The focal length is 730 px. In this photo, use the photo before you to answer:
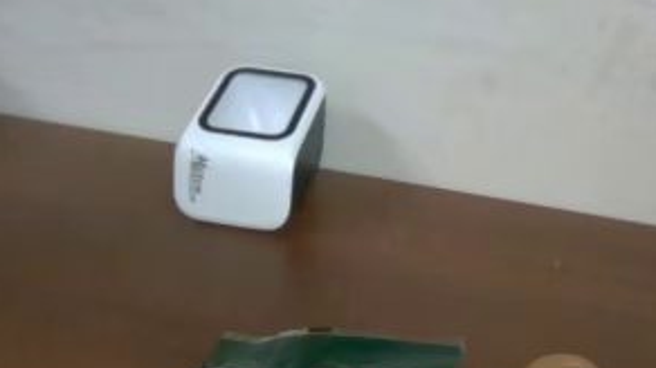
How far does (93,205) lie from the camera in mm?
585

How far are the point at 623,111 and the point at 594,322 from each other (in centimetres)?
19.5

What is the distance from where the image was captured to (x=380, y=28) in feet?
1.993

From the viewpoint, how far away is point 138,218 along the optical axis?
56.7cm

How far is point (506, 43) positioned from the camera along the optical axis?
576 mm

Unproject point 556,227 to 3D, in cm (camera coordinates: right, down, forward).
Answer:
(18.6, 3.5, 57.6)

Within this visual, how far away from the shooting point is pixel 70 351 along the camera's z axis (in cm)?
41.3

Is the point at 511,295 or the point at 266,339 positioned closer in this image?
the point at 266,339

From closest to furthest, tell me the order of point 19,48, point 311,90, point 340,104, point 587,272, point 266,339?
point 266,339 < point 587,272 < point 311,90 < point 340,104 < point 19,48

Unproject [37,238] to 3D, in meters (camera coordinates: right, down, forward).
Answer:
(-0.201, 0.040, 0.532)

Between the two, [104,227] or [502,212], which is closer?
[104,227]

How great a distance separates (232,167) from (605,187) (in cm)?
30.3

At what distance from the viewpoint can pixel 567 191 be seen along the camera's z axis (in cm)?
60.2

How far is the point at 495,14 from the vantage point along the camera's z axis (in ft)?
1.876

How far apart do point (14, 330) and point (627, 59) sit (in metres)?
0.461

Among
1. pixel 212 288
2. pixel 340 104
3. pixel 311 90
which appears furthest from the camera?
pixel 340 104

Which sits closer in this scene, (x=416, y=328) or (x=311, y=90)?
(x=416, y=328)

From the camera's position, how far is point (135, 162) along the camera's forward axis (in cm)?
66.5

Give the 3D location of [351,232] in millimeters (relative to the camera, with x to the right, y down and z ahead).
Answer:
(19, 37, 556)

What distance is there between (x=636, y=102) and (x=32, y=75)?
21.84 inches

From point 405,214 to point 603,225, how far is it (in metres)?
0.165

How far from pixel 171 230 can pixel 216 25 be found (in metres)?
0.202

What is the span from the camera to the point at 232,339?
423mm
